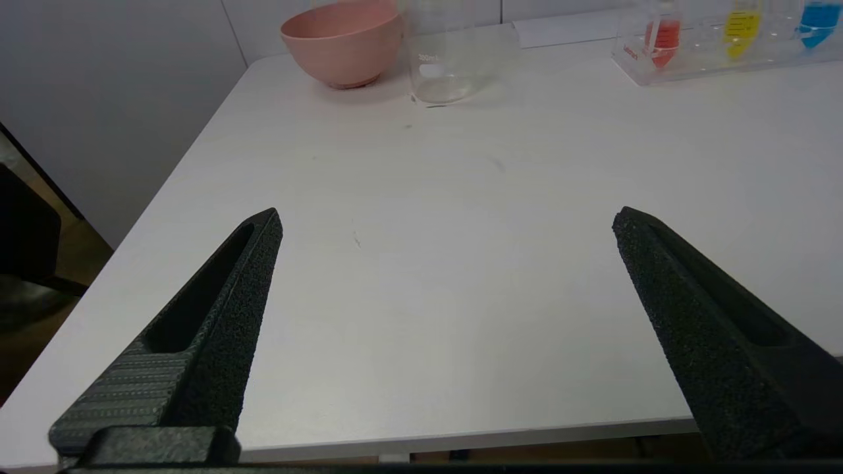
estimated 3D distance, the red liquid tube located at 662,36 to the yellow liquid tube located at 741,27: 7.4 centimetres
